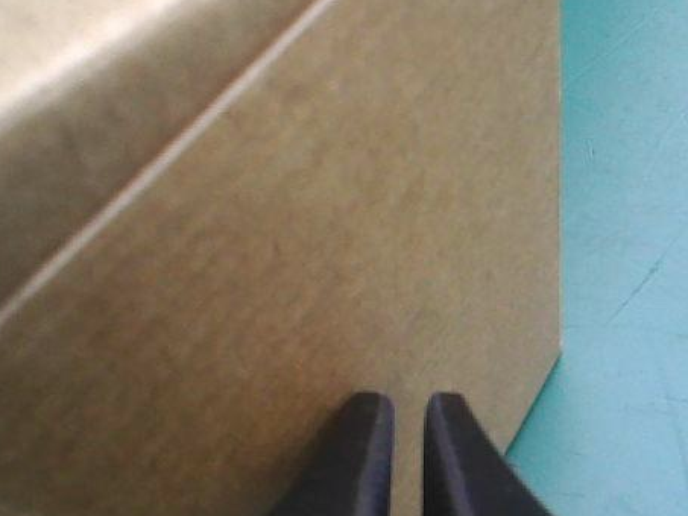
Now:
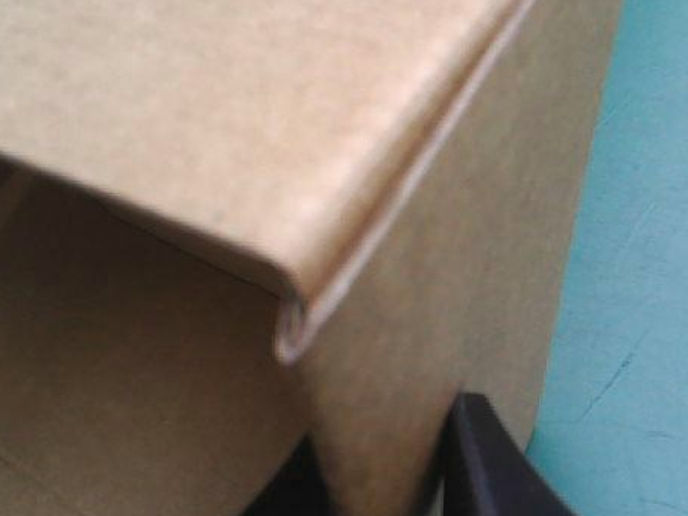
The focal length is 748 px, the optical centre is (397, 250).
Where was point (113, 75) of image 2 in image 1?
out of view
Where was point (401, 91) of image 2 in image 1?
moved
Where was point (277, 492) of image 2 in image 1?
on the gripper
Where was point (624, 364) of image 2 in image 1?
[652, 271]
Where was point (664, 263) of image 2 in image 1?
out of view
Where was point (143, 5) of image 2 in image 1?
out of view
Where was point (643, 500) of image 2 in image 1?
[670, 399]
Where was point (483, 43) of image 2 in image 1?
moved
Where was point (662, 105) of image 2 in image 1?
out of view
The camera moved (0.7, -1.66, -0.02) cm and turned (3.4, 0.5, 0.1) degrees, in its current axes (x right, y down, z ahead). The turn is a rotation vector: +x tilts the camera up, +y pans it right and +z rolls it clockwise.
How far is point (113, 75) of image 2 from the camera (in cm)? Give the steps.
Same point in image 1: out of view, so can't triangulate
Depth ≈ 7.3 cm
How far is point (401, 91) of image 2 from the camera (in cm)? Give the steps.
Same point in image 1: it moved, so can't triangulate
Depth ≈ 7.0 cm
